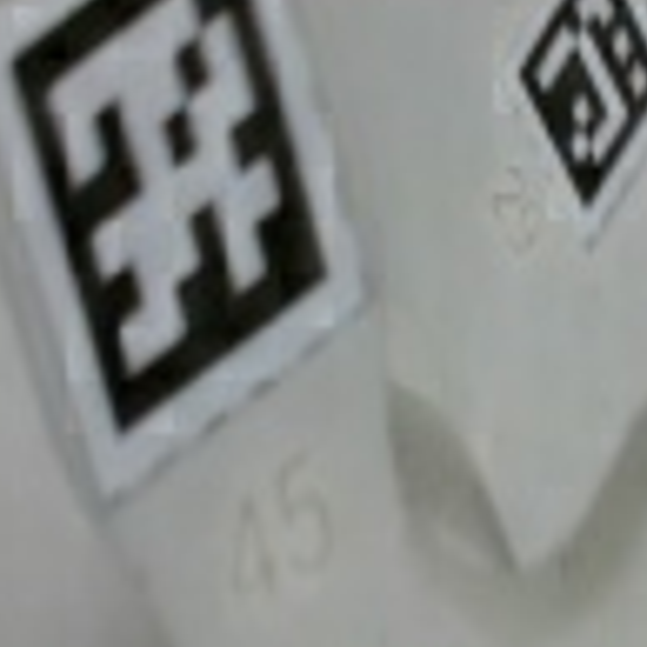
- the point at (263,310) camera depth: 9.1 cm
- the point at (216,263) z distance from camera: 9.1 cm
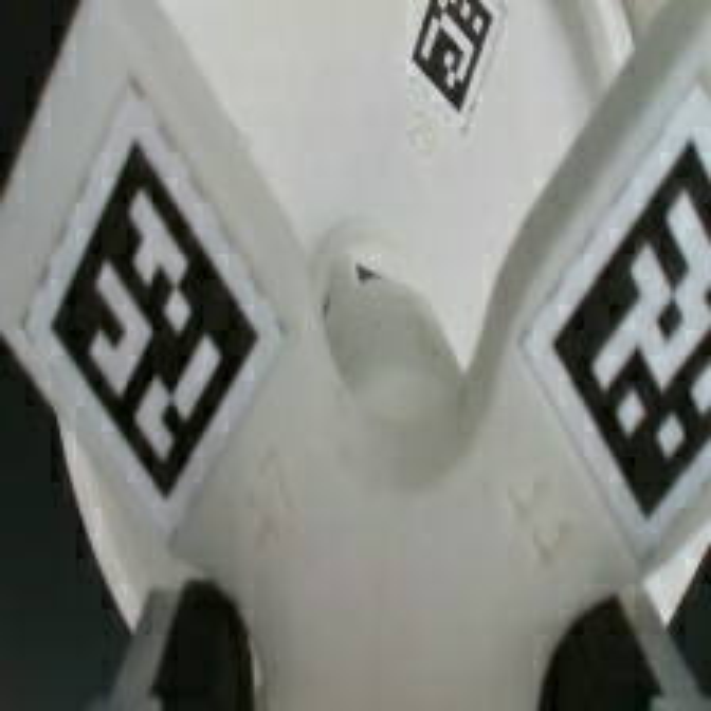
- the point at (392,607) camera depth: 6.1 cm
- the point at (528,192) z distance from camera: 14.3 cm
